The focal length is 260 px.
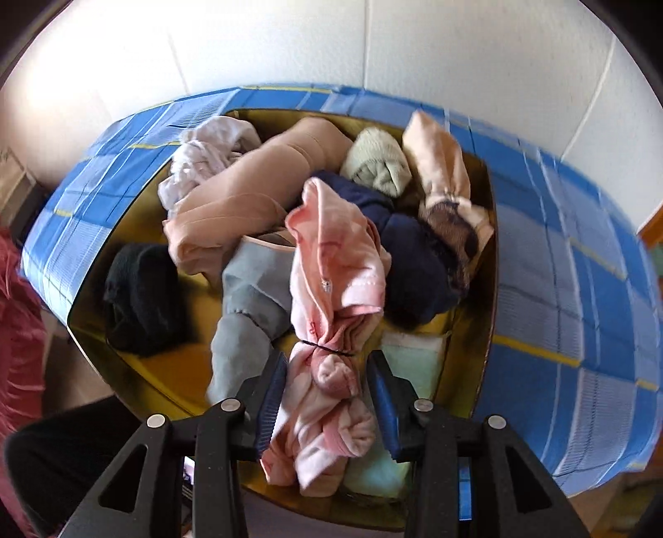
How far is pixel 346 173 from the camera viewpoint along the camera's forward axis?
170 mm

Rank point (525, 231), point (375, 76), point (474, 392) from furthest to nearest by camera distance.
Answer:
point (375, 76) → point (525, 231) → point (474, 392)

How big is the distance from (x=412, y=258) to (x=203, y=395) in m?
0.154

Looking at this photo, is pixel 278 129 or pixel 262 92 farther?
pixel 262 92

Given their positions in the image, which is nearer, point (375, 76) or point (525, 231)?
point (525, 231)

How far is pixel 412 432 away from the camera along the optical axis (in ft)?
0.217

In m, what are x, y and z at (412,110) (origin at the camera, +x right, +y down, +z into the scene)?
(0.121, -0.248, 0.276)

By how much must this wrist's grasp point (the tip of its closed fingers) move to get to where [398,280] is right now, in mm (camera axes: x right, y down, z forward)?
(38, -40, 2)

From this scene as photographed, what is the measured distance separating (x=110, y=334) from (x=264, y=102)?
34.2 cm

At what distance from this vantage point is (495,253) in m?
0.126

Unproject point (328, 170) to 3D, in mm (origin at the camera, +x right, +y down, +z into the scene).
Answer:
(2, -87, 175)

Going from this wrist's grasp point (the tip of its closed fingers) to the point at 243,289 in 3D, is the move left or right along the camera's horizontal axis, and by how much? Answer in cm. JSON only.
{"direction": "left", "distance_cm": 4.4}

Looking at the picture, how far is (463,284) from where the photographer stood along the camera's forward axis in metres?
0.125

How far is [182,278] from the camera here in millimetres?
177

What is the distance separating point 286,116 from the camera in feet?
0.660

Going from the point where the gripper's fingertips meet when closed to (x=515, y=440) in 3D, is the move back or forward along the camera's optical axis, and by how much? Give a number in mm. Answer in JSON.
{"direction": "back", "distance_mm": 79}

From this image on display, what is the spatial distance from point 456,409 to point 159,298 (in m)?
0.191

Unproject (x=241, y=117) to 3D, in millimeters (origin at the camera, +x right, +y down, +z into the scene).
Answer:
(-86, -173, 205)

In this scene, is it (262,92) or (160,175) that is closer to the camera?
(160,175)

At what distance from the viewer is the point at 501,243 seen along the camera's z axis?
189 millimetres

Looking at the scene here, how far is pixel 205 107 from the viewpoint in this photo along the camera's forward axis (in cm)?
29.7

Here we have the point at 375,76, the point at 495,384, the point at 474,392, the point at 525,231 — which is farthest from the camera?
the point at 375,76

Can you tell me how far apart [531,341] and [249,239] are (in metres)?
0.220

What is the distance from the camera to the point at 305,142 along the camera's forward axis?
162 millimetres

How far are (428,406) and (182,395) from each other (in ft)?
0.495

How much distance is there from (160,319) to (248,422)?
116 mm

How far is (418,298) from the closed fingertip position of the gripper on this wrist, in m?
0.057
